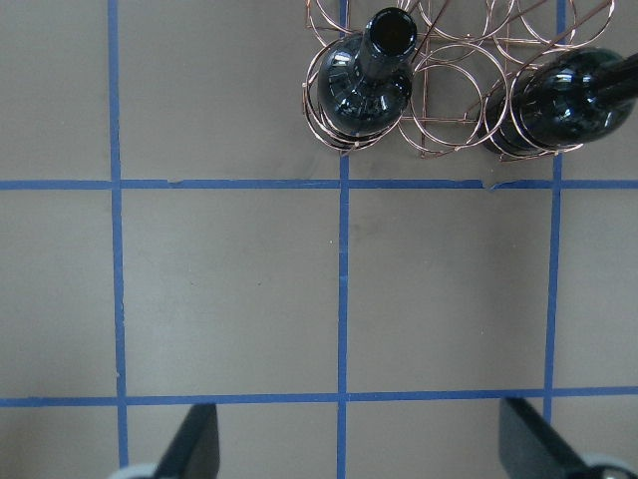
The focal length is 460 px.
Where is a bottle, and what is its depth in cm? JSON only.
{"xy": [364, 80], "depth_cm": 30.7}
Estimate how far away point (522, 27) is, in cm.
49.6
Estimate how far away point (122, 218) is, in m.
0.492
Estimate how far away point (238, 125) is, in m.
0.490
